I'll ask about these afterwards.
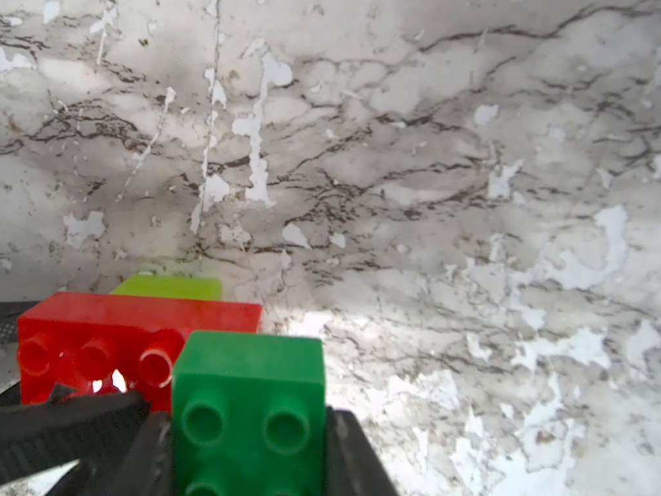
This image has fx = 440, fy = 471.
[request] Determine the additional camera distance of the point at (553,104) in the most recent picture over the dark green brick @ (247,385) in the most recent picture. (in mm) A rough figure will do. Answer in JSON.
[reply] {"result_mm": 51}
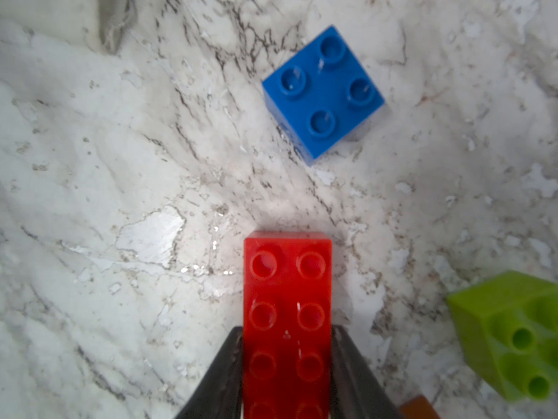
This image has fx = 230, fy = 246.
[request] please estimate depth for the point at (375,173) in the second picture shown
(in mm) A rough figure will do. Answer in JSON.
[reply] {"result_mm": 100}
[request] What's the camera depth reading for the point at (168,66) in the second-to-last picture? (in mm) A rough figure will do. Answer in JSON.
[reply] {"result_mm": 127}
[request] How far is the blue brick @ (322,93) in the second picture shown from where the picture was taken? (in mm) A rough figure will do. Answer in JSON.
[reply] {"result_mm": 81}
